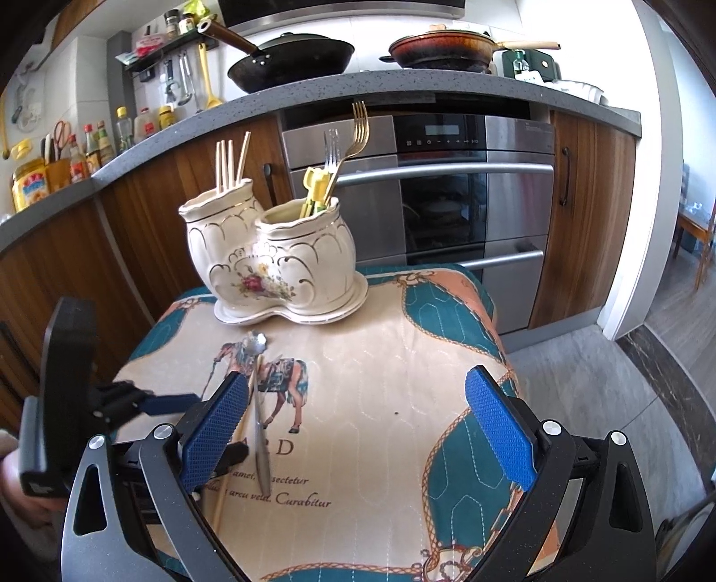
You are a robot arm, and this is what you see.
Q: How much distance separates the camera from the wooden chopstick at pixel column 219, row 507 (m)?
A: 0.130m
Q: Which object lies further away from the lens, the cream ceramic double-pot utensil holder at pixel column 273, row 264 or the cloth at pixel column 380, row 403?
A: the cream ceramic double-pot utensil holder
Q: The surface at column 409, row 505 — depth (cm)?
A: 12.6cm
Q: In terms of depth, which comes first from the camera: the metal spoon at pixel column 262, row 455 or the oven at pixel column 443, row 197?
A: the metal spoon
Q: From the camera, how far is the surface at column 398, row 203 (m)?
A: 0.509m
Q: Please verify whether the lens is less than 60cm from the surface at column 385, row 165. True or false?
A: true
